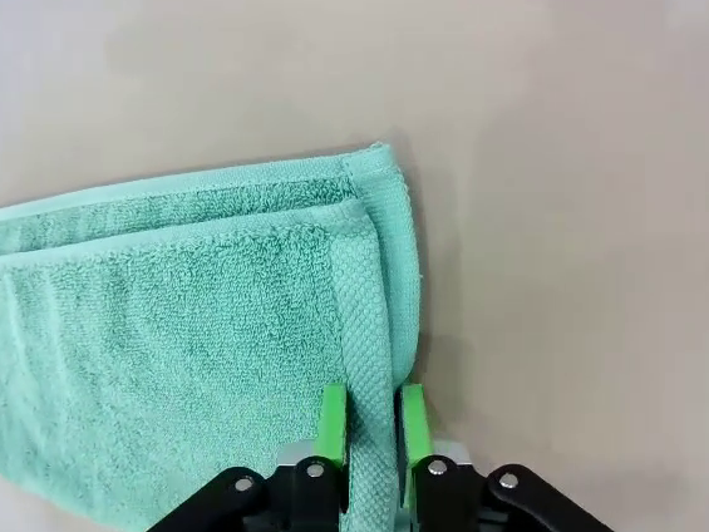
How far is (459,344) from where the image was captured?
147mm

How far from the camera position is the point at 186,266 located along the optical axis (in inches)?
5.91

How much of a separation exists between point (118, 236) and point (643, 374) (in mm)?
201

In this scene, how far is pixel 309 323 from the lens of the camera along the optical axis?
0.143 m

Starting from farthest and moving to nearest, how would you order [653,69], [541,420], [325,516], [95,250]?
[95,250], [541,420], [653,69], [325,516]

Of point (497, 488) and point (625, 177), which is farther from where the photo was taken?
point (625, 177)

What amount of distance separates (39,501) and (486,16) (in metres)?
0.407

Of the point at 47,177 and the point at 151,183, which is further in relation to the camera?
the point at 47,177

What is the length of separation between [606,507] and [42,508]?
37.5cm

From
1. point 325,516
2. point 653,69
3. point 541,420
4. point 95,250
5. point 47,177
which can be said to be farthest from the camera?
point 47,177

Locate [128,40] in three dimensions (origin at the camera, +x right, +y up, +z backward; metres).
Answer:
(-0.101, 0.101, -0.167)

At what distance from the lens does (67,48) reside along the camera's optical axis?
178 millimetres

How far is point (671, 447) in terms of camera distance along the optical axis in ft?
0.422

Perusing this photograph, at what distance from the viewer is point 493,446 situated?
148 mm

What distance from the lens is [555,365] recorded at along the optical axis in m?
0.138

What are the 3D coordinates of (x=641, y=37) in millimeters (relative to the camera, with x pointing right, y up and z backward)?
(93, 76, -114)

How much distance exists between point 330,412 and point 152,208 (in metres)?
0.104

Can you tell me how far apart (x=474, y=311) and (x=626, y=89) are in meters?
0.089

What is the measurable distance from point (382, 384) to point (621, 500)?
10.9 cm

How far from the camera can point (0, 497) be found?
0.284 meters

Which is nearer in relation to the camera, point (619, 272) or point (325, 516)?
point (325, 516)

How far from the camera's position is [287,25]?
0.146m

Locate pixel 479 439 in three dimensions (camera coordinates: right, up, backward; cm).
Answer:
(4.5, -6.2, -14.9)
